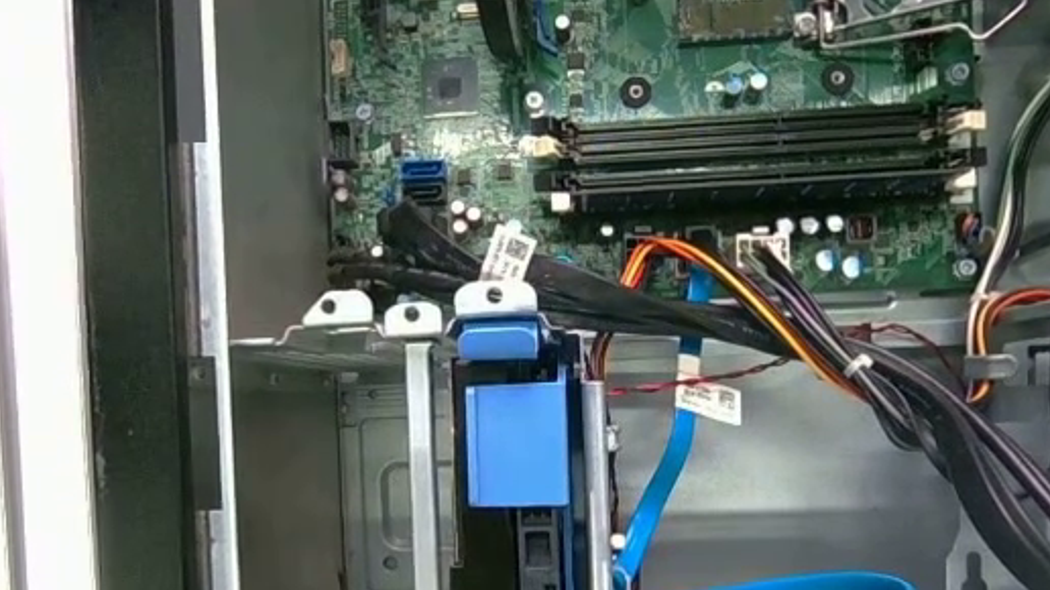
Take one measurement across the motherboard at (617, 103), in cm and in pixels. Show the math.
Physical size ≈ 24.1 cm
Opposite edges: (328, 103), (975, 103)
Apparent size = 975 − 328 = 647 px
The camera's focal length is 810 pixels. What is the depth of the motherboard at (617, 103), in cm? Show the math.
Distance = focal length × physical size / apparent size = 810 × 24.1 / 647 = 30.2 cm
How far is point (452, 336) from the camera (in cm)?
17.4
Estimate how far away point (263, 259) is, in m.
0.241
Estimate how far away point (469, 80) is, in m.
0.313
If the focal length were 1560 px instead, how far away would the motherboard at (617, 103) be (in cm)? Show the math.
Distance = focal length × physical size / apparent size = 1560 × 24.1 / 647 = 58.1 cm
